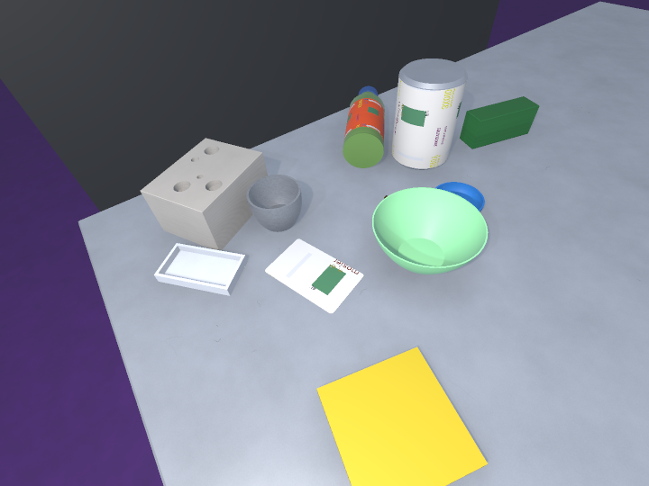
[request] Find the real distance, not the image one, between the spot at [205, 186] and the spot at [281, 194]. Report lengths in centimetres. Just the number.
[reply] 8.8
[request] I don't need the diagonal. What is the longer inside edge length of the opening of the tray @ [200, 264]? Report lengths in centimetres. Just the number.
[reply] 7.4
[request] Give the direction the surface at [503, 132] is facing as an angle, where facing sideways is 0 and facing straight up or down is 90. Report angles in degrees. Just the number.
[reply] 0
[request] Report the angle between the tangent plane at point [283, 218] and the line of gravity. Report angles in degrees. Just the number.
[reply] 6
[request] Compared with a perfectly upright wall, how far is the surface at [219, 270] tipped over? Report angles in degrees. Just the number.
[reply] 90
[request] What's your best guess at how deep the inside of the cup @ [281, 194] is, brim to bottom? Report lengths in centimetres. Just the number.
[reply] 3.7
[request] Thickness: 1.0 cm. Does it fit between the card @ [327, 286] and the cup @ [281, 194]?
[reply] Yes
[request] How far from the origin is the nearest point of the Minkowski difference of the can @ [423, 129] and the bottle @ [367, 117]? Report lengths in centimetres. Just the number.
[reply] 1.1
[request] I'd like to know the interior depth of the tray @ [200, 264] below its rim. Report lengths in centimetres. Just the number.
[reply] 0.8
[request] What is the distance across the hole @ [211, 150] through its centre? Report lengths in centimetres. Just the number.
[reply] 1.7
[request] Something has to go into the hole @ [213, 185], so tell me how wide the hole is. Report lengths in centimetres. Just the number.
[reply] 1.7
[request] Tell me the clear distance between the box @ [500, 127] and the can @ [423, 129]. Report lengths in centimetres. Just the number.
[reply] 3.2
